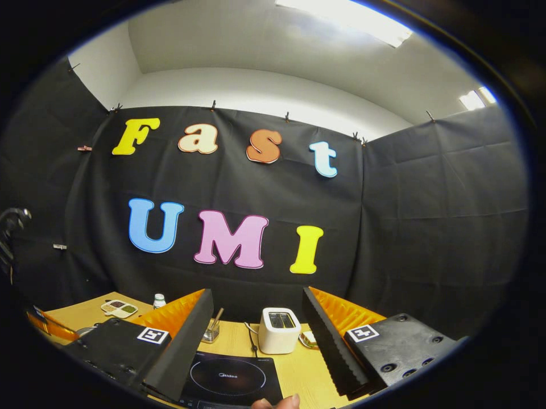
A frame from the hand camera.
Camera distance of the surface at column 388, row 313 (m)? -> 0.715 meters.
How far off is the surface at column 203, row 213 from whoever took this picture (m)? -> 0.963 meters.
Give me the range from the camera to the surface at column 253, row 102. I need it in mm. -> 1423 millimeters.
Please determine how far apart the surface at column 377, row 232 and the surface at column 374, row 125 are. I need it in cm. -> 176.7 centimeters.
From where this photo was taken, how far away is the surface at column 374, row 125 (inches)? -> 76.0 inches.
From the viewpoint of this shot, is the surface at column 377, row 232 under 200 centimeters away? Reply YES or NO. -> YES.
